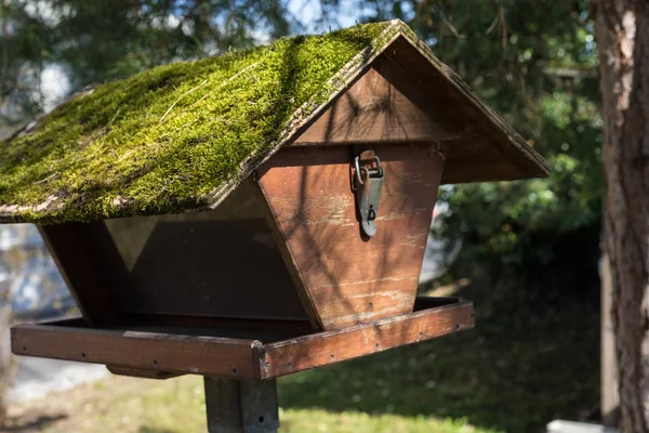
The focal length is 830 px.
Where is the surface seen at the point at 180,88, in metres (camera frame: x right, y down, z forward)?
(-0.40, -0.35, 2.29)

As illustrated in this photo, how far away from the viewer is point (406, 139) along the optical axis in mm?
2184

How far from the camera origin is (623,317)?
3168 mm

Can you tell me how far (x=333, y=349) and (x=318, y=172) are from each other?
422mm

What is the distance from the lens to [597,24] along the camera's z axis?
128 inches

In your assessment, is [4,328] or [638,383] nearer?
[638,383]

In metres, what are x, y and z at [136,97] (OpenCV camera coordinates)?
(-0.55, -0.35, 2.44)

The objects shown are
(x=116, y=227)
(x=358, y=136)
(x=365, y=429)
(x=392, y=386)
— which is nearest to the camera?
(x=358, y=136)

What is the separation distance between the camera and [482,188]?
7.07 m

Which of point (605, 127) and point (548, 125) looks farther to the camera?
point (548, 125)

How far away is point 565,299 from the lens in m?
8.77

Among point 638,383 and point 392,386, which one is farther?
point 392,386

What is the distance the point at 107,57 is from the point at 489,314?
5609 millimetres

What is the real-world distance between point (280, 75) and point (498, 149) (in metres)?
0.77

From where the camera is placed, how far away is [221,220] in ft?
7.71

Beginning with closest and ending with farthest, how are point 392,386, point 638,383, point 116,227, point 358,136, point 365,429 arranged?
point 358,136, point 116,227, point 638,383, point 365,429, point 392,386

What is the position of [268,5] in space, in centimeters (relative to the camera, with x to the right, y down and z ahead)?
(-29, -110, 436)

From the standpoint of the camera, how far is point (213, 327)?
8.02 ft

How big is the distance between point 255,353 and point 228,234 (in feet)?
2.04

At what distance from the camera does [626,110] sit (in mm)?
3137

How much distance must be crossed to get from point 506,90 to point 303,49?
2.66 metres

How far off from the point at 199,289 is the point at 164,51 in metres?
2.14

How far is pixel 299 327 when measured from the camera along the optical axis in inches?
88.4
